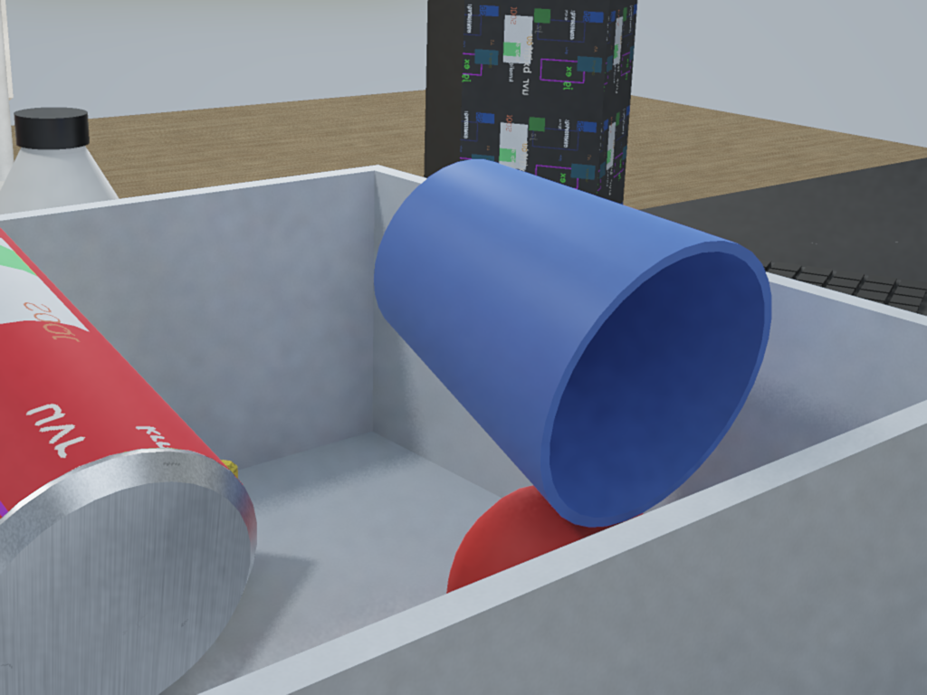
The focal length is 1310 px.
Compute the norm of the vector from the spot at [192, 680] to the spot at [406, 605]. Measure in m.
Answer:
0.078 m.
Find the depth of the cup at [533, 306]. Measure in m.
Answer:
0.325 m.
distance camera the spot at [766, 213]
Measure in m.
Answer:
1.029 m.
